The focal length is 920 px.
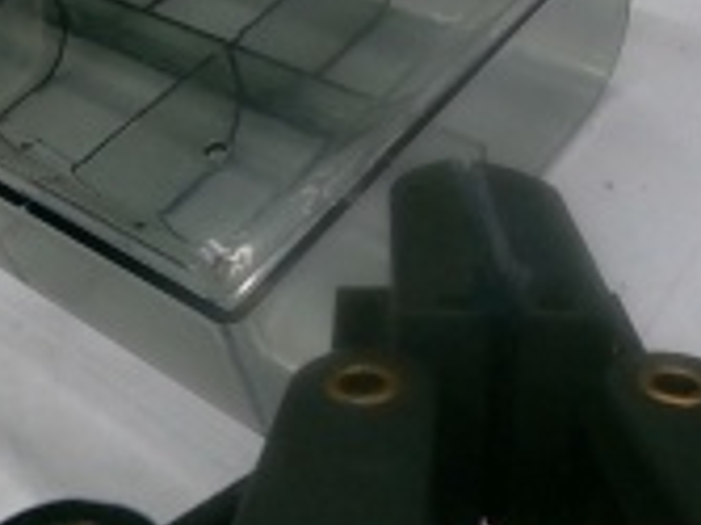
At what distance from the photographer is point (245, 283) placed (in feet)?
0.39

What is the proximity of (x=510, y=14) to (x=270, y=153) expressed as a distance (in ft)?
0.24

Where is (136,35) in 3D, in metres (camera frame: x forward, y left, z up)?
(0.221, 0.052, 0.055)

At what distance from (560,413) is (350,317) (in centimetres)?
2.1

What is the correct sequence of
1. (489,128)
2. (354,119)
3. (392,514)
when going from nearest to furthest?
(392,514) < (354,119) < (489,128)

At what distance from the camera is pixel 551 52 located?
0.17m

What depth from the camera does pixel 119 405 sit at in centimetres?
16.6

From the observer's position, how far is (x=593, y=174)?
0.19 m

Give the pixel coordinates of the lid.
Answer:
(132, 6)

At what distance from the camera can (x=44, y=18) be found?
0.760ft

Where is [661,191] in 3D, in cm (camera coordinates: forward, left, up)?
(18.1, -6.3, 1.5)

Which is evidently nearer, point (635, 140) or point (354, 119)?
point (354, 119)

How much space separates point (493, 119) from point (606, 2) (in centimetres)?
4.3

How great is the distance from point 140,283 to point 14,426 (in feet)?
0.18

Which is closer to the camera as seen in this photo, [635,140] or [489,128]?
[489,128]

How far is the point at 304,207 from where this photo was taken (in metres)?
0.12

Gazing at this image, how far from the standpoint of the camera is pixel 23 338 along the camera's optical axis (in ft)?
0.58

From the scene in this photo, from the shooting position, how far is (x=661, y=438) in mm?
66
